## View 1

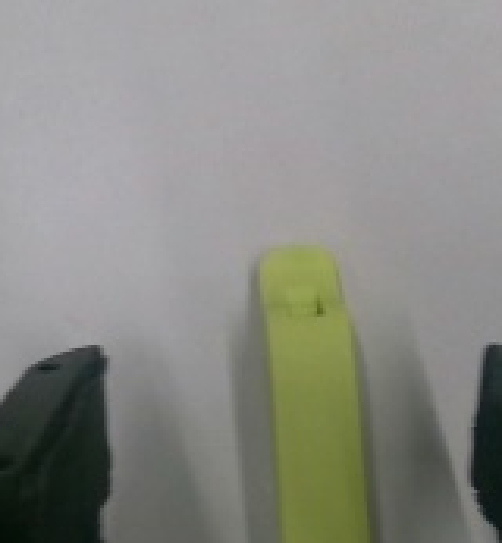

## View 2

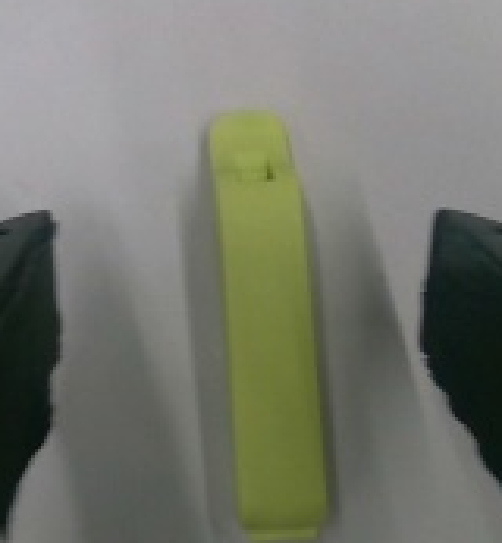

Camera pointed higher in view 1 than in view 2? yes
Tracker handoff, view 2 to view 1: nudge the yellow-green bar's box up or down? down
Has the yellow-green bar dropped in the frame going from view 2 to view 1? yes
